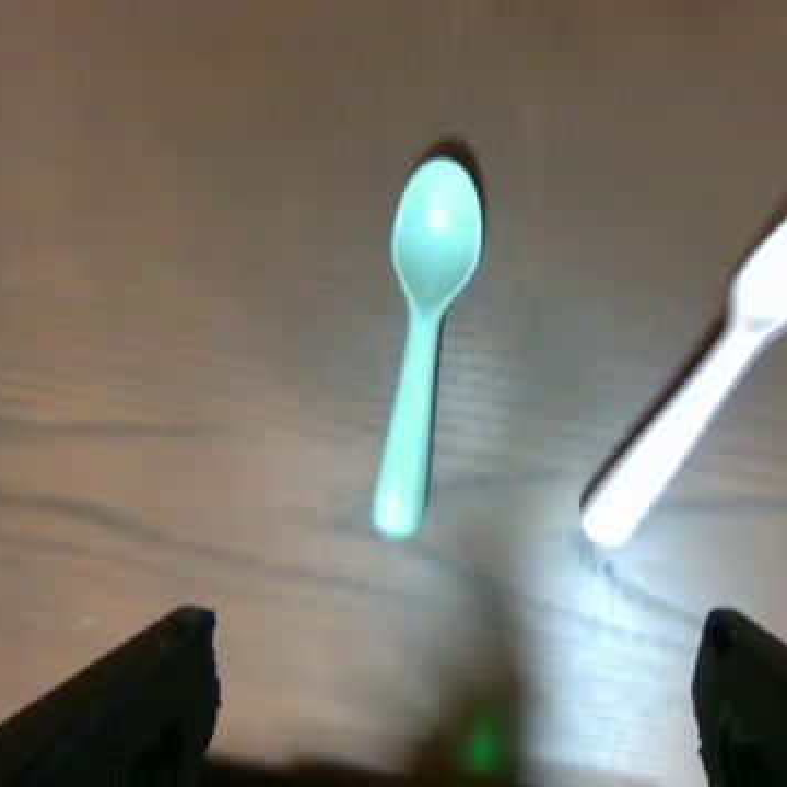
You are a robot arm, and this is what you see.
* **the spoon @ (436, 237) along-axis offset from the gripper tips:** 18.5 centimeters
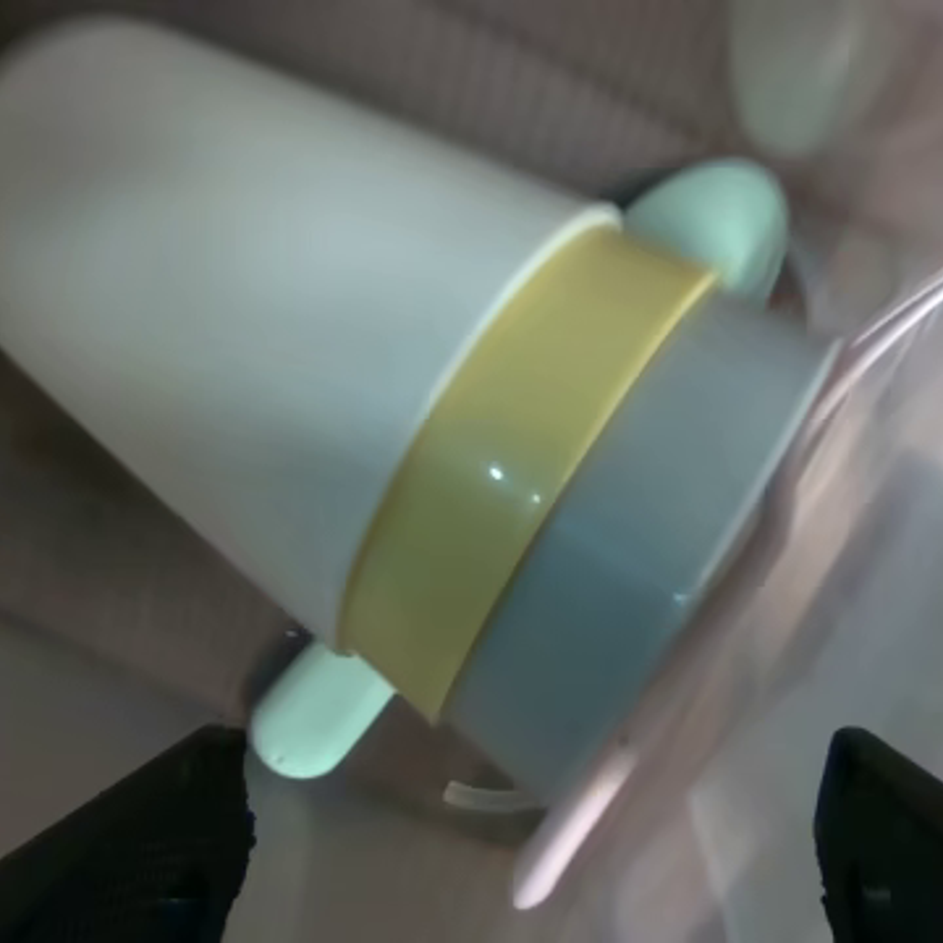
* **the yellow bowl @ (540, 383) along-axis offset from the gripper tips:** 2.2 centimeters
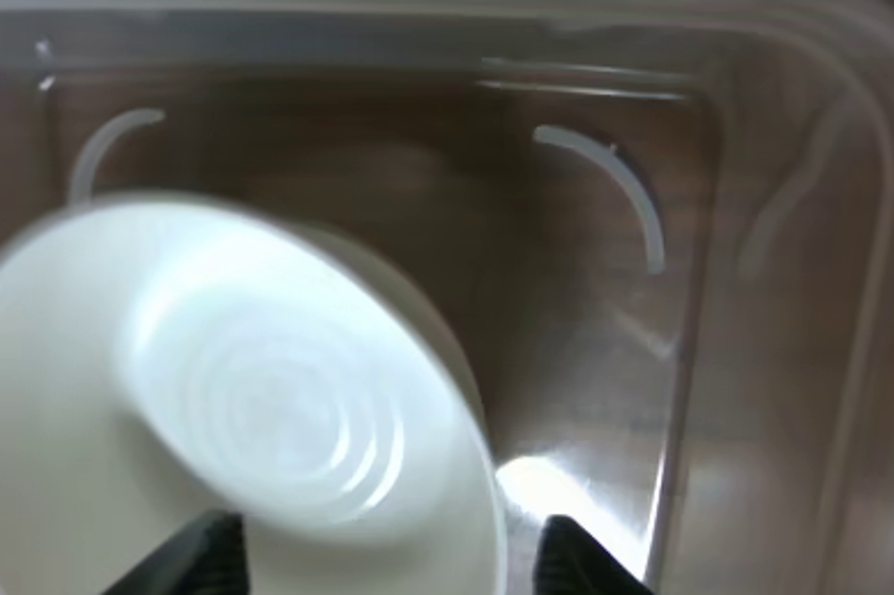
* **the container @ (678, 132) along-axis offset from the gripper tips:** 7.6 centimeters
